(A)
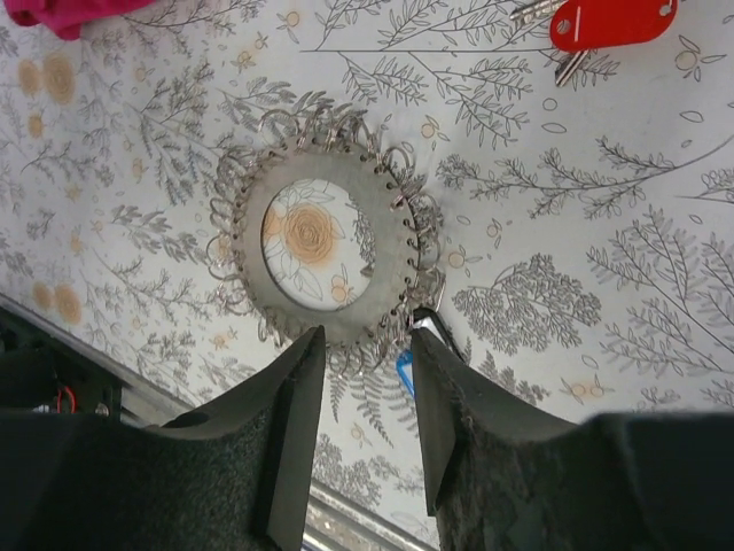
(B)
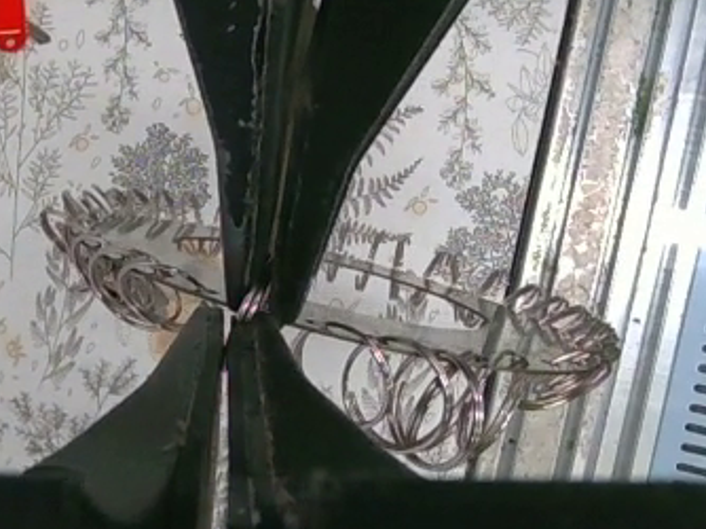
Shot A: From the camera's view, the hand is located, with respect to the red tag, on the left.
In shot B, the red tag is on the left.
